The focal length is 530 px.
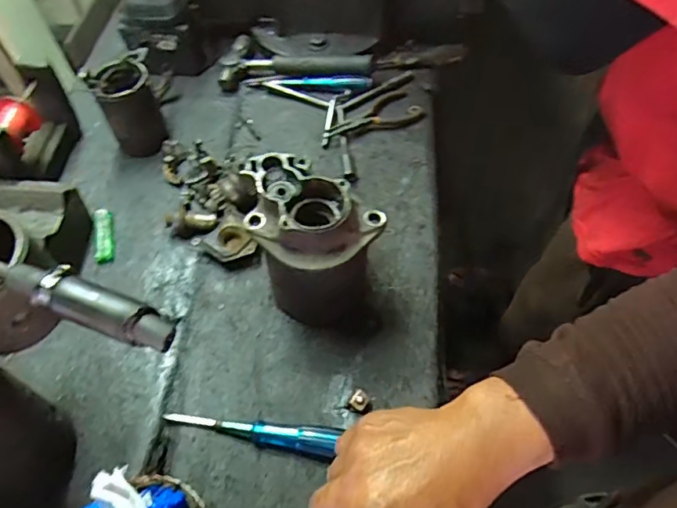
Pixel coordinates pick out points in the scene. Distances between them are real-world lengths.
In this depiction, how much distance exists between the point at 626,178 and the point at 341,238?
13.17 inches

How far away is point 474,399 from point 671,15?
30.3cm

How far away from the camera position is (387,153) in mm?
739

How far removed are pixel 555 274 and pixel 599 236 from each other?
0.385 ft

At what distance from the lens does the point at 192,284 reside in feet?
2.071

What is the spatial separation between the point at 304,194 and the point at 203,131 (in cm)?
32.2

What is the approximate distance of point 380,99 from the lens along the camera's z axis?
78.6 centimetres

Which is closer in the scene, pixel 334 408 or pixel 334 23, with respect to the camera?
pixel 334 408

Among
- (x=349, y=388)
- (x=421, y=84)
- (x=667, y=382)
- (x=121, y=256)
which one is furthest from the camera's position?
(x=421, y=84)

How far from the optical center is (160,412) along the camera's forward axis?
0.545 m

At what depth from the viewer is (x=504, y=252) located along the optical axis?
149.5cm

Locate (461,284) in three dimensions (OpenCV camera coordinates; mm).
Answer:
(343, 83, 1508)

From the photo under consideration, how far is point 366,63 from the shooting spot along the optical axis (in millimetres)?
782

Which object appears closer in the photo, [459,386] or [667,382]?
[667,382]

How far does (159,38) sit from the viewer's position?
796 millimetres

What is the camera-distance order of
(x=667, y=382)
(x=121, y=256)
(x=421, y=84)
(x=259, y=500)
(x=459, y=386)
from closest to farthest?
(x=667, y=382)
(x=259, y=500)
(x=121, y=256)
(x=421, y=84)
(x=459, y=386)

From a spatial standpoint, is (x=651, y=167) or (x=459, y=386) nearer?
(x=651, y=167)

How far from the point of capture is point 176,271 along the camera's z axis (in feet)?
2.102

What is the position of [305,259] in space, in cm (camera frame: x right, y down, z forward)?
(-3.2, 0.4, 50.3)

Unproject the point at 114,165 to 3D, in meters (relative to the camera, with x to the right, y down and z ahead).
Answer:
(-0.320, -0.127, 0.735)

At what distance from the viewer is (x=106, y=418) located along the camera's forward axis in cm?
54.5

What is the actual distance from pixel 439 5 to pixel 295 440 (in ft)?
2.120

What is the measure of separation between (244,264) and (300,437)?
22.3 cm
